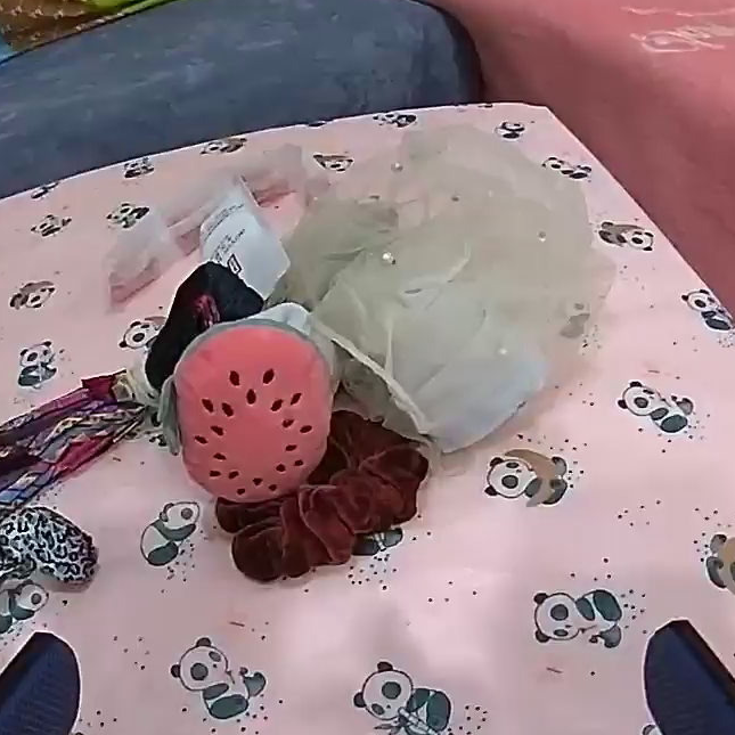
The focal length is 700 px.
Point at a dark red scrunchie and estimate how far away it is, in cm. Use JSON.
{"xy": [321, 514], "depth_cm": 26.3}
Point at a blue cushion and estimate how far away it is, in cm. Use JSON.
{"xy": [173, 75], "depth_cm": 69.6}
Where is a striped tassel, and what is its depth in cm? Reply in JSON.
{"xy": [48, 440], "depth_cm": 31.4}
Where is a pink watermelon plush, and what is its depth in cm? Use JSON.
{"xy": [253, 417], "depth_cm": 24.1}
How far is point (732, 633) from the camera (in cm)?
23.8
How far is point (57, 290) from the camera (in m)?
0.426
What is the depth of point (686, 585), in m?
0.255
